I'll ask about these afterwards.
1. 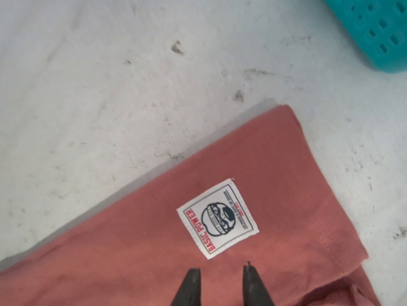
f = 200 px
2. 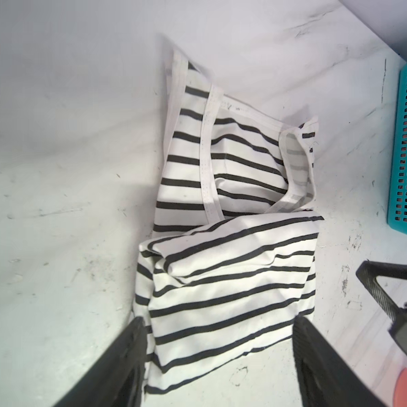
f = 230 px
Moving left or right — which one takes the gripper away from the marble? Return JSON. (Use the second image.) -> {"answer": "right"}
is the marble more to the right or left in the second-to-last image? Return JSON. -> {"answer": "left"}
